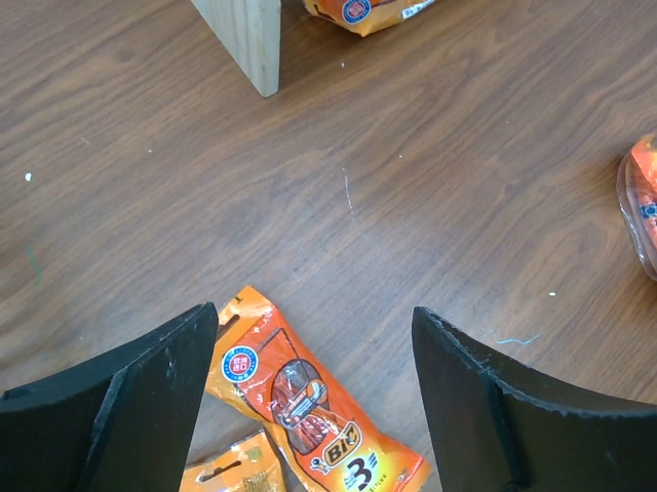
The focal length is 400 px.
Question: Report the point-to-point distance between the surface at (182, 402) and the surface at (273, 321).
A: 26.4 cm B: 17.0 cm
Answer: B

Question: The surface at (245, 340): more than 20 cm from the lens or not?
A: No B: Yes
Answer: B

Question: Looking at this photo, is the surface at (565, 409) or the surface at (273, 321) farther from where the picture was taken?
A: the surface at (273, 321) B: the surface at (565, 409)
Answer: A

Question: What's the distance to the surface at (182, 402) from the camera position?
A: 6.0 cm B: 21.6 cm C: 11.4 cm
Answer: C

